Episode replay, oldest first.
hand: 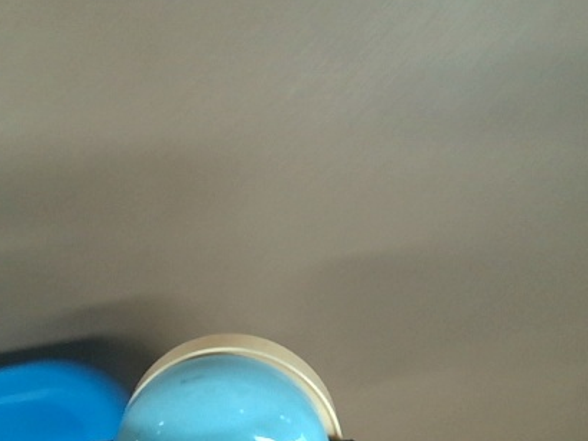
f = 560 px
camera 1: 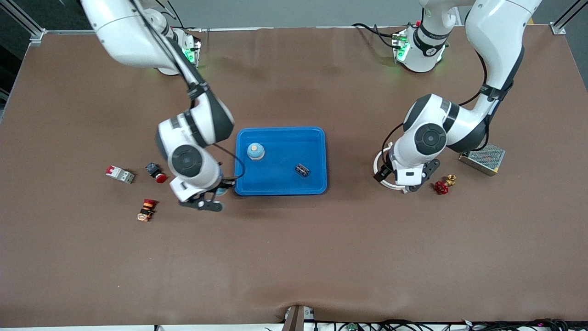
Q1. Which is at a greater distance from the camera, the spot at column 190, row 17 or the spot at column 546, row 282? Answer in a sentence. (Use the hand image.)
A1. In terms of distance to the camera, between the spot at column 190, row 17 and the spot at column 546, row 282 the larger belongs to the spot at column 546, row 282.

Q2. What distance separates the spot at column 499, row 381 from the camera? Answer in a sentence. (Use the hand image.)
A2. The camera depth at the spot at column 499, row 381 is 0.282 m.

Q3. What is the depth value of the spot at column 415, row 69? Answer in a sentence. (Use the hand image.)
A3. Along the camera's viewing axis, the spot at column 415, row 69 is 0.248 m out.

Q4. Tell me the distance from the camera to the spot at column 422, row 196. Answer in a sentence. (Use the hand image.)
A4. In camera coordinates, the spot at column 422, row 196 has a depth of 0.258 m.

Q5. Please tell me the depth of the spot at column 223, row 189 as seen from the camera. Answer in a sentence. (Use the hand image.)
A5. The camera is separated from the spot at column 223, row 189 by 0.243 m.

